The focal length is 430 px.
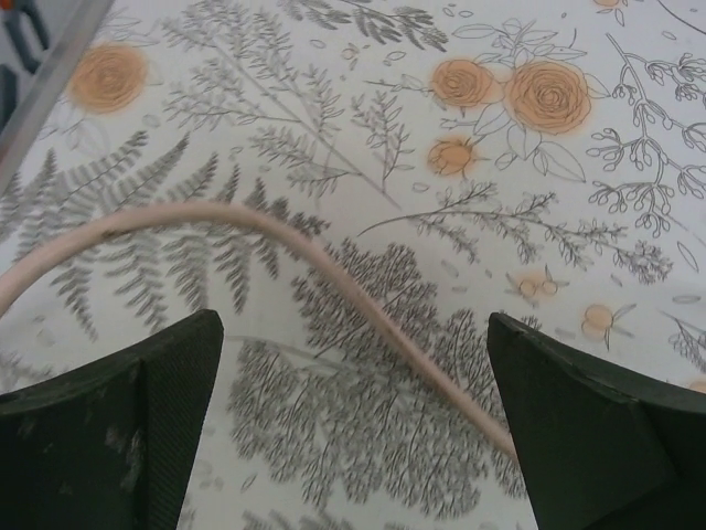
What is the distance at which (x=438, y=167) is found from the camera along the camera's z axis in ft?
0.65

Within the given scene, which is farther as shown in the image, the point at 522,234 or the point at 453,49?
the point at 453,49

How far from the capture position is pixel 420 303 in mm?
183

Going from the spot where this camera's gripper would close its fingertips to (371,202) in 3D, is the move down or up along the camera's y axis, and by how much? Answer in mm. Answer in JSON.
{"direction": "up", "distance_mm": 47}

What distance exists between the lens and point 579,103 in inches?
7.93

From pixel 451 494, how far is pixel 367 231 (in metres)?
0.11

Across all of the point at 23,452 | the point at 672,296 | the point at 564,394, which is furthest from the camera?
the point at 672,296

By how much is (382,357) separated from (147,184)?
0.442 ft

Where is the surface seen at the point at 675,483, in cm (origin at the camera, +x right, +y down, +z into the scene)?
(4.7, 3.1, 6.1)

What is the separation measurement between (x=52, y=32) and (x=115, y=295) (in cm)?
20.1

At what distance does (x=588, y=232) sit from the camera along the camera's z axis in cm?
18.6

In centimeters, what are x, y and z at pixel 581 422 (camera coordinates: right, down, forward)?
(4.6, 3.1, 8.5)

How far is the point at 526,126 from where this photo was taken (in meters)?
0.20

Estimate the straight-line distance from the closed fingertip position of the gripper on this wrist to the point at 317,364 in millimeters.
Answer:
39

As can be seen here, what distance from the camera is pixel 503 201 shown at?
192mm

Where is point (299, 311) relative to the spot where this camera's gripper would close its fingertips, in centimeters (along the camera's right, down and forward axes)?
(-2.2, 0.1, 3.5)

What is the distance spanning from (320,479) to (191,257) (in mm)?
108

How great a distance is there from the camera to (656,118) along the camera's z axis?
198 mm

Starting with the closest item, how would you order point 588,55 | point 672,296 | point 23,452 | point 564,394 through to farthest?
point 23,452
point 564,394
point 672,296
point 588,55

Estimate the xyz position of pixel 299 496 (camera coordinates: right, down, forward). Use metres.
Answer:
(-0.019, 0.089, 0.167)

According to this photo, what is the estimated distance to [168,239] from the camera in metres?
0.20

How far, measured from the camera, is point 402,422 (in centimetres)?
17.2

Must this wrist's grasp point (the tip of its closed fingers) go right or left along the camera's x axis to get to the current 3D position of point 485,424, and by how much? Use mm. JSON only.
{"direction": "right", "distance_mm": 53}

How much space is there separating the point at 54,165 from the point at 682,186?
0.956ft

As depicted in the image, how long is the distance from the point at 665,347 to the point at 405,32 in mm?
185

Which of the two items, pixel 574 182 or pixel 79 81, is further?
pixel 79 81

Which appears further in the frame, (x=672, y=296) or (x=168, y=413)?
(x=672, y=296)
